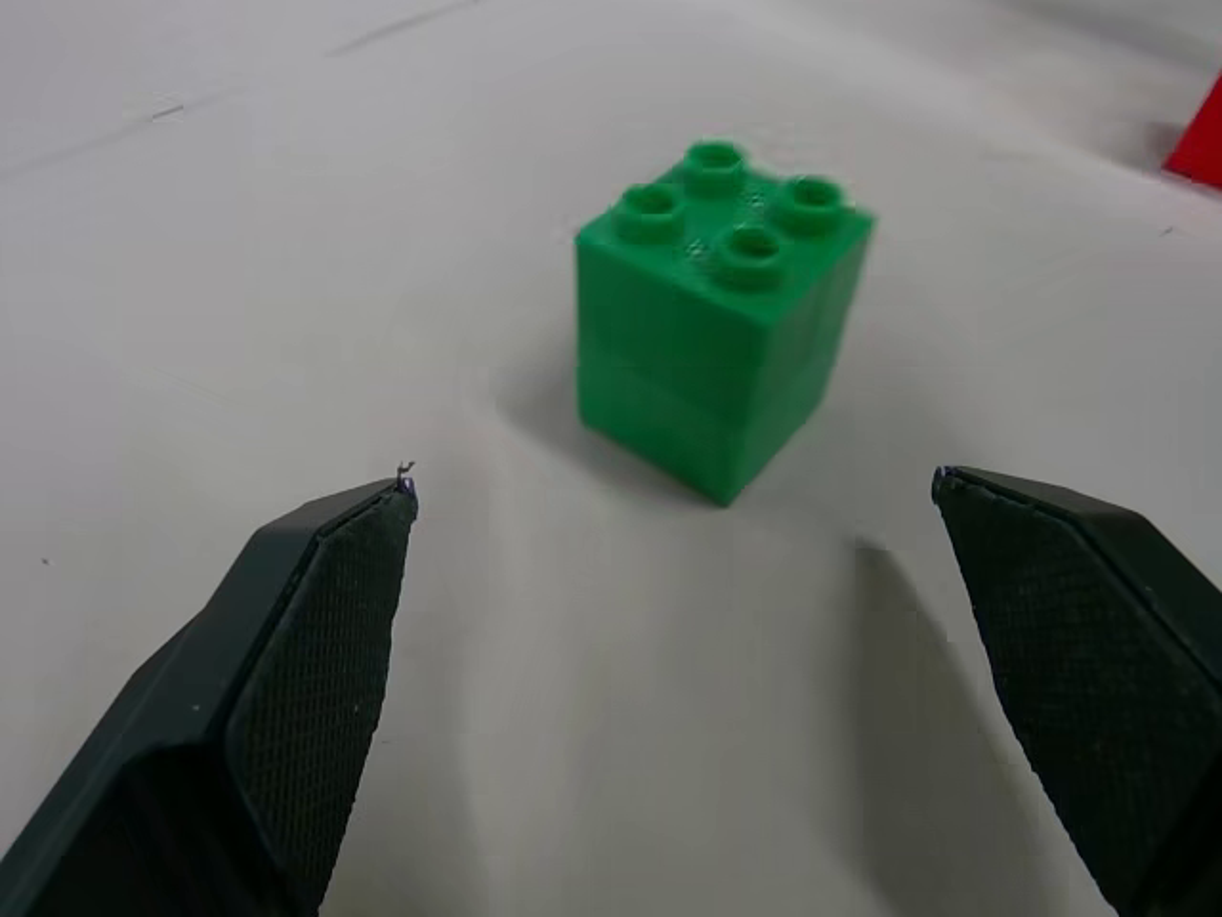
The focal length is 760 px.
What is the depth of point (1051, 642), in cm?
7.5
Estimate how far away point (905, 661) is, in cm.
11.3
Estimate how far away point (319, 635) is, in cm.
6.9
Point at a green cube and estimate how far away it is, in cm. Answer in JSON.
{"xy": [718, 272], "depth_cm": 10.6}
